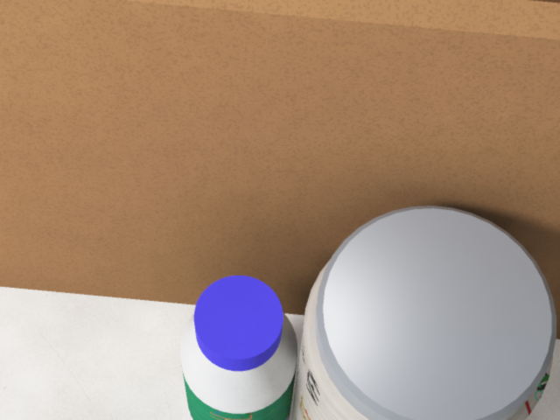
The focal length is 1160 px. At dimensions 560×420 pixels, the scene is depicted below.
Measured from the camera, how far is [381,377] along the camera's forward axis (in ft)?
1.171

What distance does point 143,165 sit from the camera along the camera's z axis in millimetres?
390

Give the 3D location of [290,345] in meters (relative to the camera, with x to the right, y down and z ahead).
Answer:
(0.004, 0.048, 0.413)

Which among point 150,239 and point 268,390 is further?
point 150,239

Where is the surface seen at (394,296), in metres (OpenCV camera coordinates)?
(0.036, 0.027, 0.369)

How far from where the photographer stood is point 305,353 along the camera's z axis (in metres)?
0.381

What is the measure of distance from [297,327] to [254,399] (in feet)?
0.310

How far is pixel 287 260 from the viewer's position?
0.450 meters

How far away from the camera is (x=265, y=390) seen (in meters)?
0.408

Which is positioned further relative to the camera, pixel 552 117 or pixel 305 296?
pixel 305 296

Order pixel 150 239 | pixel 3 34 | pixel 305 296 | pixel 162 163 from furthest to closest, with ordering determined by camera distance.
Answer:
pixel 305 296 → pixel 150 239 → pixel 162 163 → pixel 3 34

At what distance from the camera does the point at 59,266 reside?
1.566 feet

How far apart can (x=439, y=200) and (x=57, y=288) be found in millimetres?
188

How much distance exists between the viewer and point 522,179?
0.374m

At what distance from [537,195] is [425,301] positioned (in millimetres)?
54

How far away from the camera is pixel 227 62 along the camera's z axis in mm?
328

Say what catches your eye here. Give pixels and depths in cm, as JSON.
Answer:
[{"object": "bottle", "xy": [239, 353], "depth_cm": 38.4}]

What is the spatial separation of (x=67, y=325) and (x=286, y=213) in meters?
0.135
